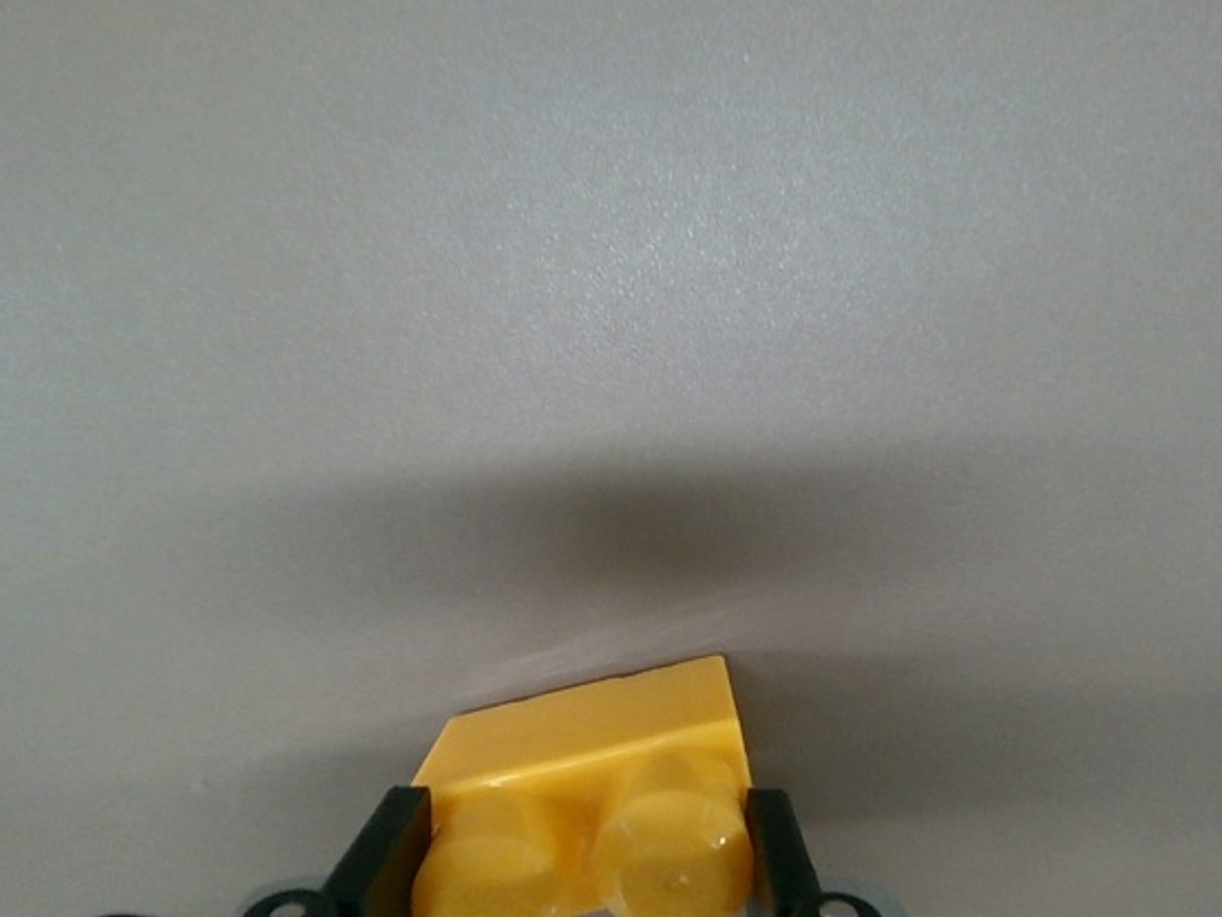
> How wide is the yellow block near (593,796) where the fingers would close on it?
A: 2 cm
B: 1 cm
C: 3 cm
D: 6 cm
D
> Guess how far the yellow block near (593,796) is from the lens.
A: 9 cm
B: 16 cm
B
